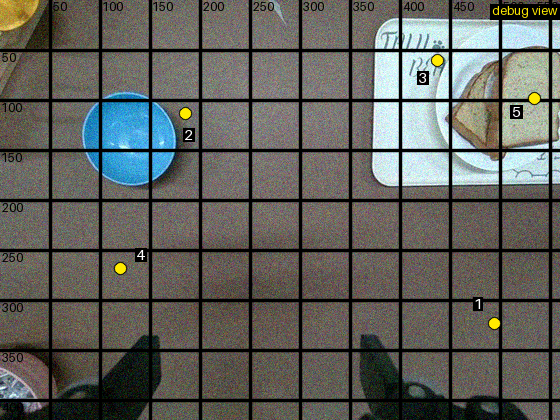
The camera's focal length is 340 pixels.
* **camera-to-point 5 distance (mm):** 511
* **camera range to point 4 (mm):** 570
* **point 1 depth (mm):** 619
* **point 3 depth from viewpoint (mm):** 556
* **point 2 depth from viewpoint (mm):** 541
